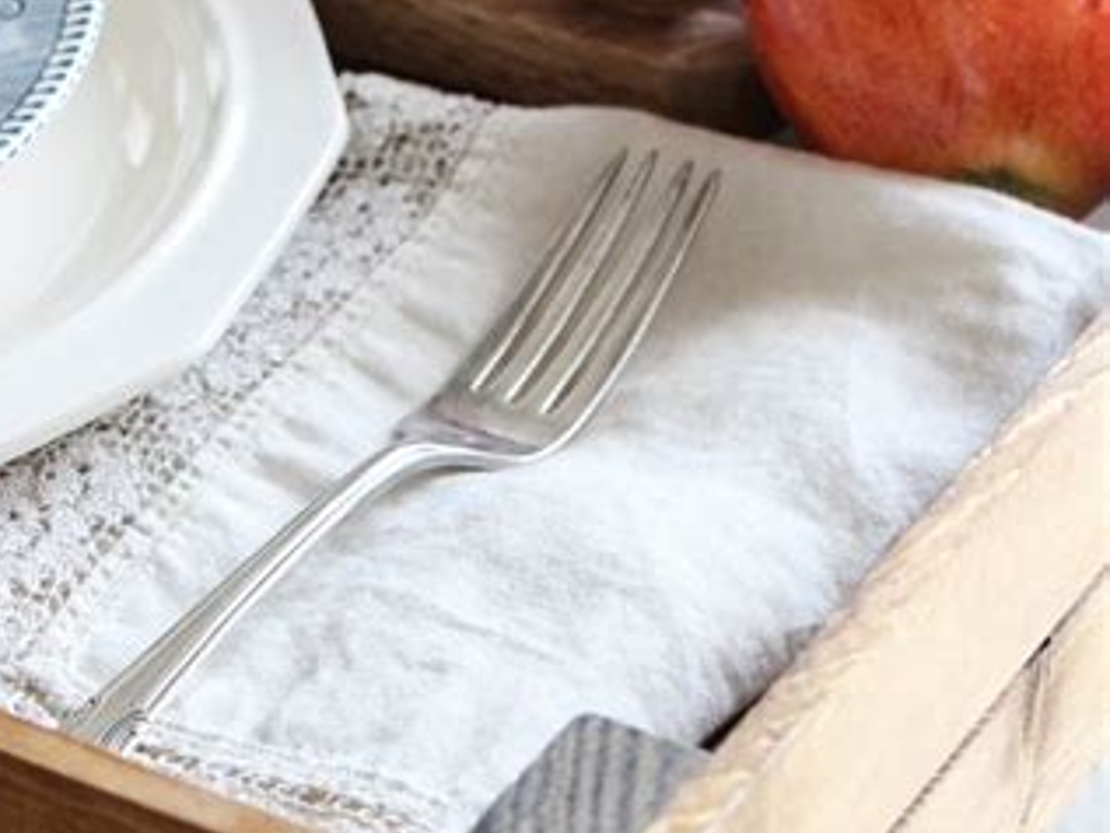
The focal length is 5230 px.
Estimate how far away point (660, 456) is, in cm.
84.4
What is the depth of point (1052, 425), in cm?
80.9
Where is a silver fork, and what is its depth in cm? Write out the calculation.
Pixel: (474, 404)
Endpoints: (89, 740), (719, 180)
Span in the image = √((719 - 89)² + (740 - 180)²) = 843 px
Real span ≈ 13.9 cm
Depth = focal length × real span / span in the image = 5230 × 13.9 / 843 = 86.2 cm
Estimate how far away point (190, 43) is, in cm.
93.6
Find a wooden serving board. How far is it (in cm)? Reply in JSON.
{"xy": [449, 5], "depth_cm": 96.6}
